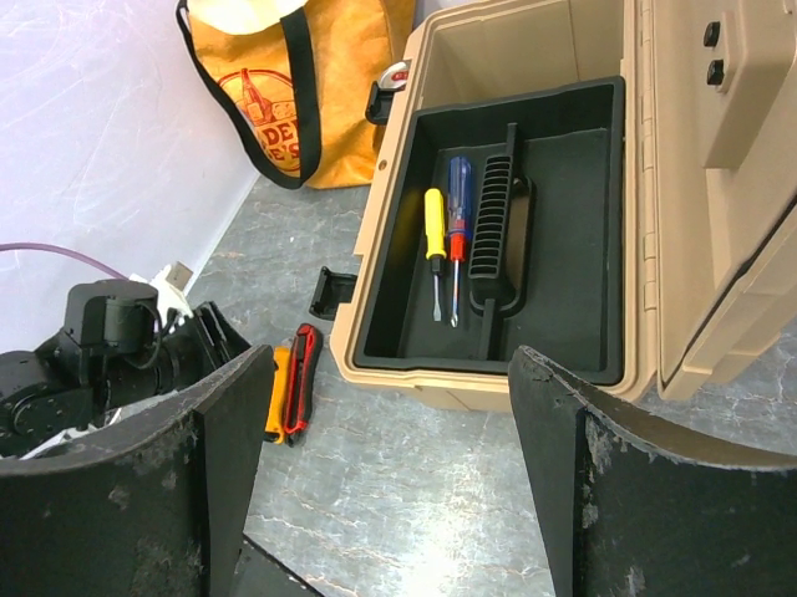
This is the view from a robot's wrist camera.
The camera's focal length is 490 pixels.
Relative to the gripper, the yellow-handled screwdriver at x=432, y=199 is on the right.
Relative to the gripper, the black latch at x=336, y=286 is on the left.
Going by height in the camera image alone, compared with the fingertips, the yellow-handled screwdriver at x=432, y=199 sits higher.
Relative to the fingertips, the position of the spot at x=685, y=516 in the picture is lower.
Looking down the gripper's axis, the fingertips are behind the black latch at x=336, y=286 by 0.25 m.
